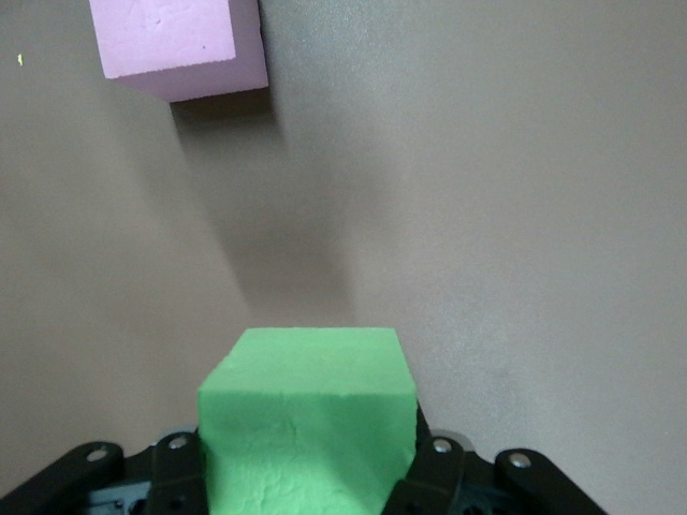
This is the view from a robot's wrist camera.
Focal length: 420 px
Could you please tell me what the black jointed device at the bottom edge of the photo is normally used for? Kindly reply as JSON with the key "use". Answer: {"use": "gripping and holding objects"}
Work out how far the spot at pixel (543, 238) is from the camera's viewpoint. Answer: Approximately 0.24m
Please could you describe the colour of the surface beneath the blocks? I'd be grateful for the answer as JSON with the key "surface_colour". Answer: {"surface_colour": "greyish brown"}
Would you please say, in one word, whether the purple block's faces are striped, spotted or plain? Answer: Plain
